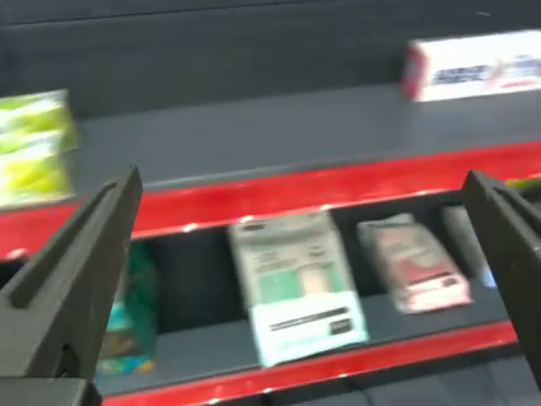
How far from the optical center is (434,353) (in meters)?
0.717

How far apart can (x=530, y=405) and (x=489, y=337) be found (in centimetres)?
42.6

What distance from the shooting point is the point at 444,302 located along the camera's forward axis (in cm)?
73.0

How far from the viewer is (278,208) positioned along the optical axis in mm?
406

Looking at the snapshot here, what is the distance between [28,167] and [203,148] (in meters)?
0.156

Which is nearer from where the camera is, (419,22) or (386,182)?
(386,182)

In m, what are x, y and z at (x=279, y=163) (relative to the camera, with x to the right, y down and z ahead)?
(0.009, -0.038, 0.404)

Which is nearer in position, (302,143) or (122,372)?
(302,143)

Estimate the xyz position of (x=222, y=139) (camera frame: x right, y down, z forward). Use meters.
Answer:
(-0.049, -0.066, 0.438)

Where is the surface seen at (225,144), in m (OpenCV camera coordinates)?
(-0.045, -0.060, 0.432)

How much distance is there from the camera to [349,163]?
0.405 metres

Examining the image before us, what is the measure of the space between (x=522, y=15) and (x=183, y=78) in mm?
552

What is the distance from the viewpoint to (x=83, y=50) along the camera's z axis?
1.888 feet

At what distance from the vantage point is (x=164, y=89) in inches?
20.44

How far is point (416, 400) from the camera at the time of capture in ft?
3.281

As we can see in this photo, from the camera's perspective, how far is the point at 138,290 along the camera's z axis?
637mm

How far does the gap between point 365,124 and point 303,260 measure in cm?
31.6

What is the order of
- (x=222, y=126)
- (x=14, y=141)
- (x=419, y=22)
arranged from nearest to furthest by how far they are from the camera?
1. (x=14, y=141)
2. (x=222, y=126)
3. (x=419, y=22)

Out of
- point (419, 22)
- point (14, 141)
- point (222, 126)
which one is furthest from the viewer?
point (419, 22)

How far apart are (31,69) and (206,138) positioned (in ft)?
0.990

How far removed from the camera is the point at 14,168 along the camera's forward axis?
0.351 meters

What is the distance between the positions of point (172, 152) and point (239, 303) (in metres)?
0.412

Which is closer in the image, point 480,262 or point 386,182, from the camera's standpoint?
point 386,182
